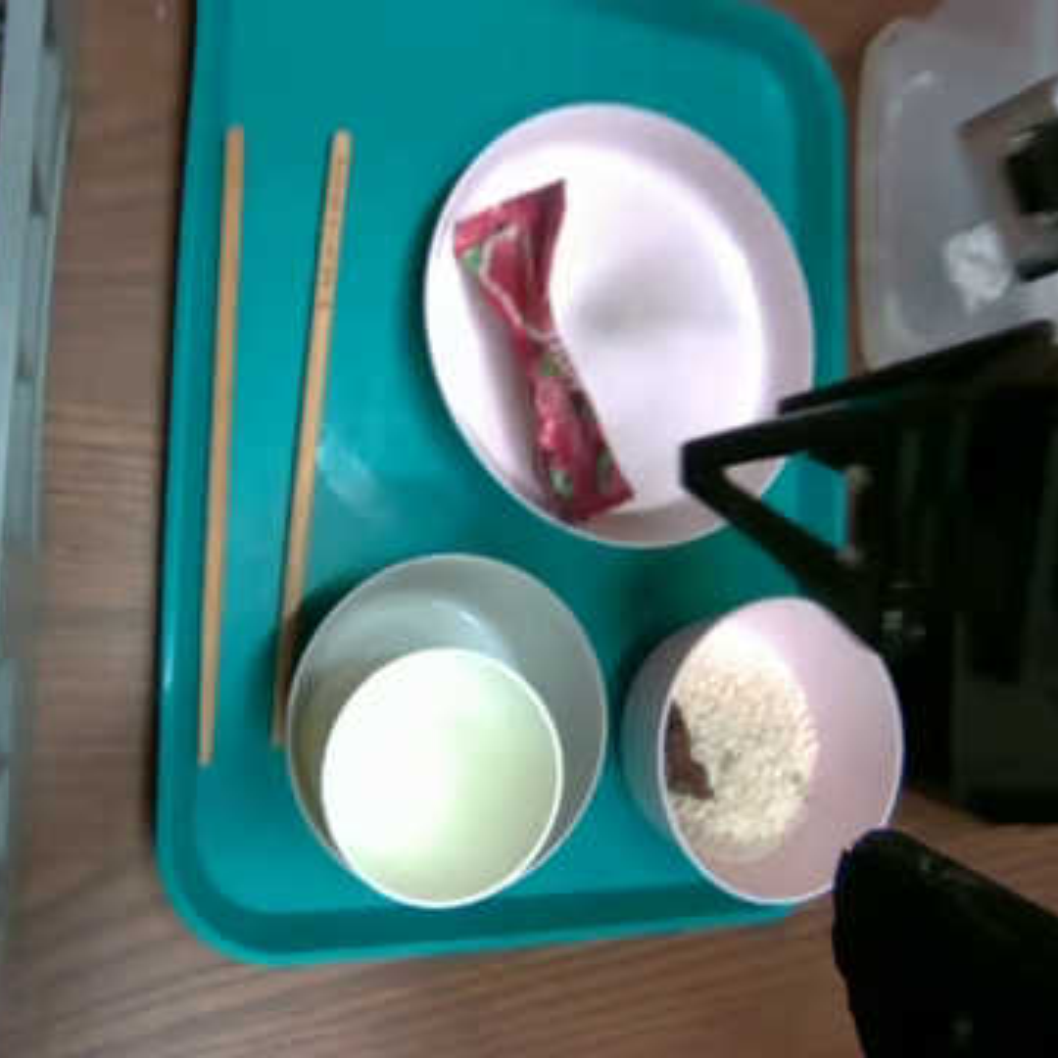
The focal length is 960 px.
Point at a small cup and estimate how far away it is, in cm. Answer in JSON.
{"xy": [439, 765], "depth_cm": 29.4}
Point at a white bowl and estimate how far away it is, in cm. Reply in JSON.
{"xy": [674, 283], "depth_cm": 42.4}
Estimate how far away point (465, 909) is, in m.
0.378
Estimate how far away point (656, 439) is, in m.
0.417
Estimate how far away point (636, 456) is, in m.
0.413
